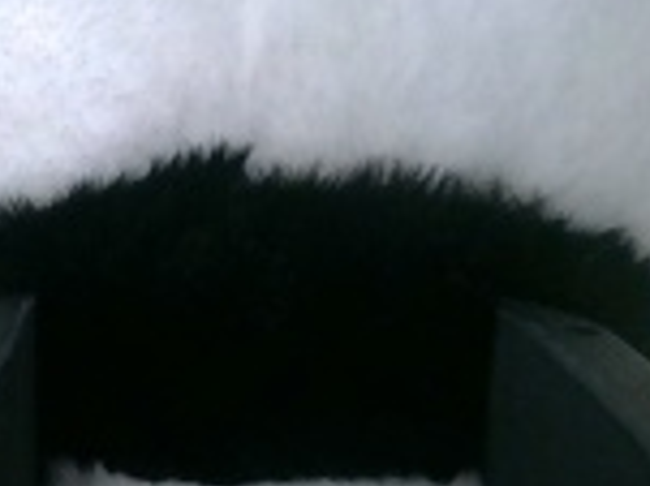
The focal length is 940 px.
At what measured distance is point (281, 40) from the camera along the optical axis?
8.3cm

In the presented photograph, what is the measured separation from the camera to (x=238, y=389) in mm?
89

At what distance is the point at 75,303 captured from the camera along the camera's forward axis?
8.8 cm

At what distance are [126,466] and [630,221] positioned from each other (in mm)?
55

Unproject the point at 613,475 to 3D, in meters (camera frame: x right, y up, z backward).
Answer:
(0.022, -0.018, -0.077)

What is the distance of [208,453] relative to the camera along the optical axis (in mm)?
89

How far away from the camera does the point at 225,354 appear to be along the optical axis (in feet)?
0.289

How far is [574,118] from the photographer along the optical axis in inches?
3.61

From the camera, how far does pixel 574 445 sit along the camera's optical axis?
82mm

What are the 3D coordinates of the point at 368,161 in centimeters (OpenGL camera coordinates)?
(0.3, 0.7, -8.5)

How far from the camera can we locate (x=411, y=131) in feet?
0.281

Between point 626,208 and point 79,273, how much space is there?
0.053 metres

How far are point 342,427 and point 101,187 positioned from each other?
0.107 feet

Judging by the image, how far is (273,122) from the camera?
0.083 meters

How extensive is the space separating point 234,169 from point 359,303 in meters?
0.017

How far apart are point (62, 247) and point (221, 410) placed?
2.2cm

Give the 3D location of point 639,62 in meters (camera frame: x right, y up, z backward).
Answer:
(0.029, 0.017, -0.095)
